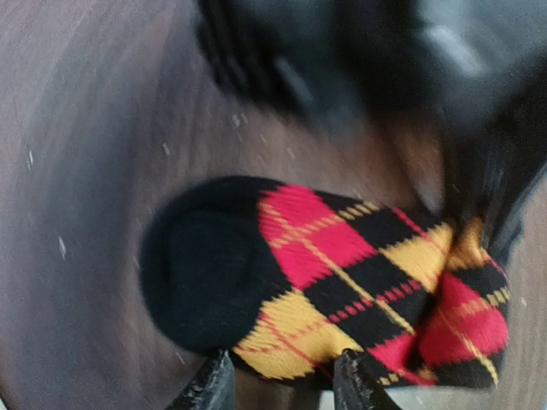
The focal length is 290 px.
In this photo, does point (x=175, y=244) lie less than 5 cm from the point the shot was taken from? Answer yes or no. no
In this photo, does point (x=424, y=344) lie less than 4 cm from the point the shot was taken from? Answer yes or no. no
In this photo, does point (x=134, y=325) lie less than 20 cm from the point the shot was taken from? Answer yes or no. yes
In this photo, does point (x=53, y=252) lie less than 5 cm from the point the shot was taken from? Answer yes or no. no
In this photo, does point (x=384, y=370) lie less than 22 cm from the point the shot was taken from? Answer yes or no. yes
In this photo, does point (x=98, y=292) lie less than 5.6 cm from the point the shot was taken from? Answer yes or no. no
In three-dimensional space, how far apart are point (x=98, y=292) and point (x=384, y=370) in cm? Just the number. 11.7
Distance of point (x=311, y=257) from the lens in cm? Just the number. 10.4
